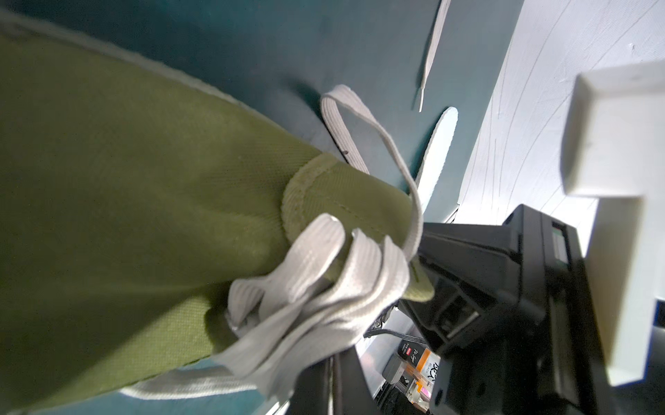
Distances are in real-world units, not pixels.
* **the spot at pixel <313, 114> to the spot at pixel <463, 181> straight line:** 22.3 inches
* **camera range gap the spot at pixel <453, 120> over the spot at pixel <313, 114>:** 7.0 inches
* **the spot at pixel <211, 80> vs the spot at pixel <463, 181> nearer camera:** the spot at pixel <211, 80>
